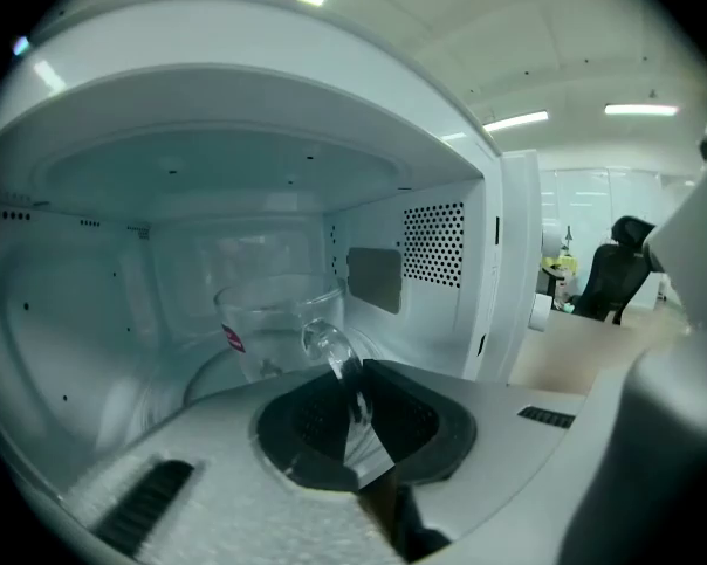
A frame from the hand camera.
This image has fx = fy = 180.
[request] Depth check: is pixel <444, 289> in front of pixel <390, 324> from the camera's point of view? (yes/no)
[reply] yes
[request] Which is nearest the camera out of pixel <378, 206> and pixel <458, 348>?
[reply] pixel <458, 348>
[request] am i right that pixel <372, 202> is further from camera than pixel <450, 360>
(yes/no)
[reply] yes
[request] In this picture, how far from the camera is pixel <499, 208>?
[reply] 0.109 m
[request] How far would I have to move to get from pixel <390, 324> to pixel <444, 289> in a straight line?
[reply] 0.084 m
